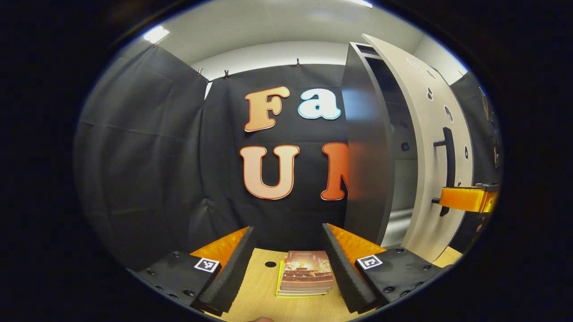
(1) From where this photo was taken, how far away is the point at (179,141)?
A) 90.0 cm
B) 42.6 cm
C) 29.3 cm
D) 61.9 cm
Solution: D)
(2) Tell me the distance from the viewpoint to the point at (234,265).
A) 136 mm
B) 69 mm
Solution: B)
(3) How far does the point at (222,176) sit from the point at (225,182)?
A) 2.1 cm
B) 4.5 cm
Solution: B)
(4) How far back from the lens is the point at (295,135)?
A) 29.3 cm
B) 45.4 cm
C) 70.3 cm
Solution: C)
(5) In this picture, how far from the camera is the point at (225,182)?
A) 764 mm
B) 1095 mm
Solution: A)
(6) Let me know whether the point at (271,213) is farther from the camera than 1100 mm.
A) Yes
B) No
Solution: B)
